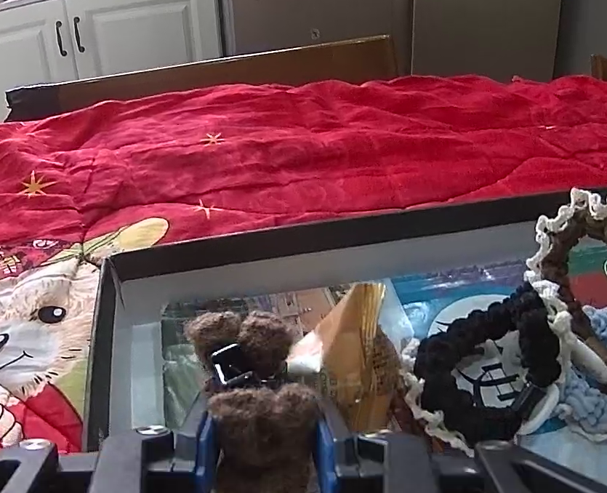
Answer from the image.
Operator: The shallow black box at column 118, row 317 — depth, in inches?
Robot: 8.2
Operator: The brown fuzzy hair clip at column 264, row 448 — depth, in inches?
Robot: 5.2
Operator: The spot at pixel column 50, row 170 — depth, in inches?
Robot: 14.1
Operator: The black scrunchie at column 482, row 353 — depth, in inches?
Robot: 8.3
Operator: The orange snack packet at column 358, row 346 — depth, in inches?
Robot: 6.8
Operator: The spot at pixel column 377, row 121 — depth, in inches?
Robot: 16.9
